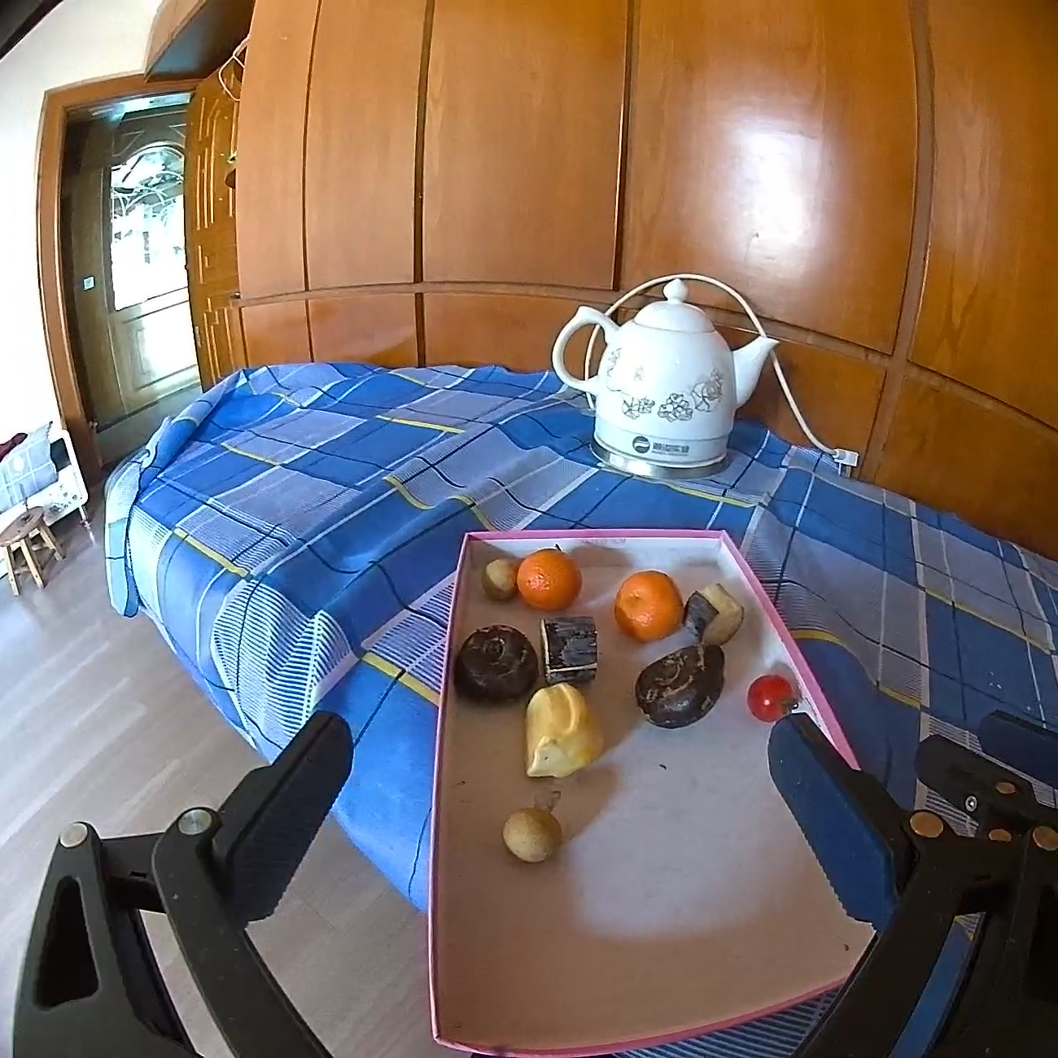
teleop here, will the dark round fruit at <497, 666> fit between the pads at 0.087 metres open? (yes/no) yes
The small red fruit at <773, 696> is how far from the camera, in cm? Roughly 23.8 centimetres from the viewpoint.
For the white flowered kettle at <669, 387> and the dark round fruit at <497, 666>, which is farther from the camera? The white flowered kettle lies farther out.
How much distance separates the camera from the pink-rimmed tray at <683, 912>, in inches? I'd estimate 6.5 inches.
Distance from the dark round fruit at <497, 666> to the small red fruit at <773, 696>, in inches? roughly 5.7 inches
